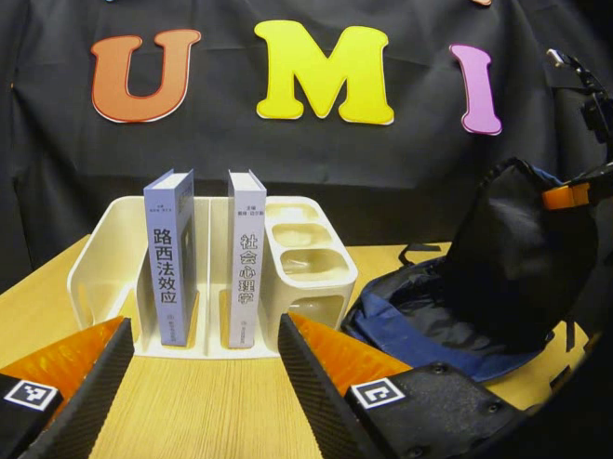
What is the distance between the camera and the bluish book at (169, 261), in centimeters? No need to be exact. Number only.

28

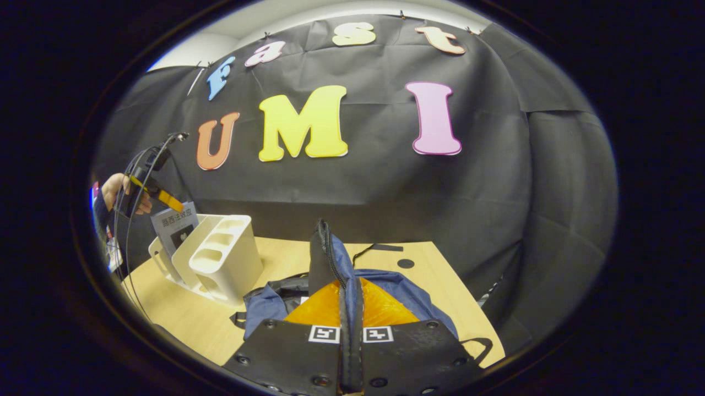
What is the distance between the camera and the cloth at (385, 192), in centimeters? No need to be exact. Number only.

58

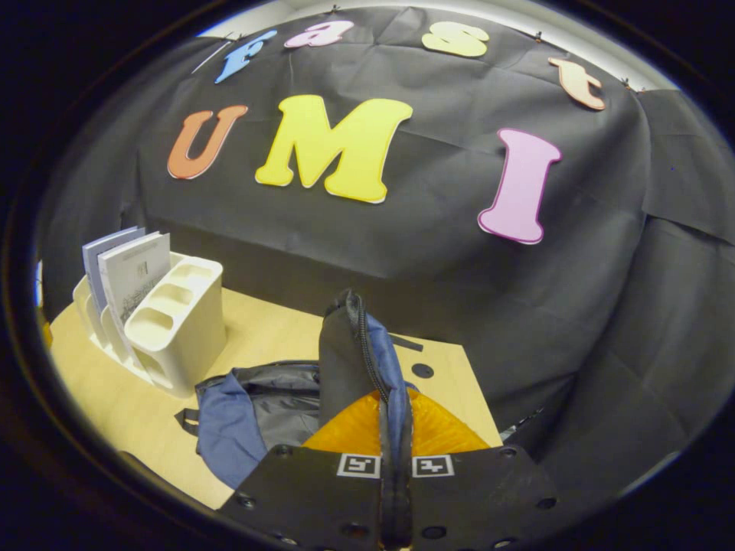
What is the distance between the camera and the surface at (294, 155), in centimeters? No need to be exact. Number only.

56

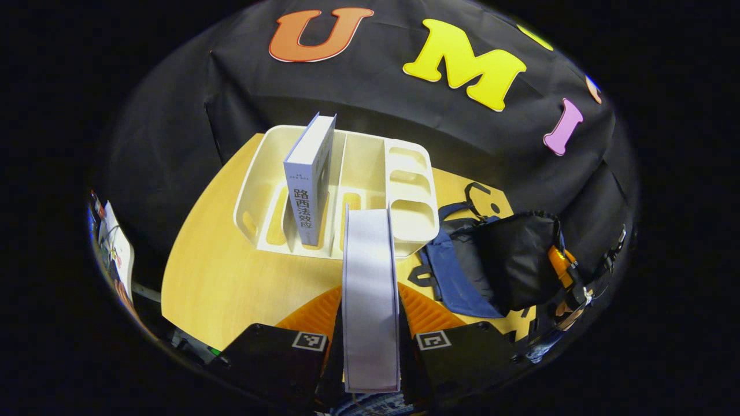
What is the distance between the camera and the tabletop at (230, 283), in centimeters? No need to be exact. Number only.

26

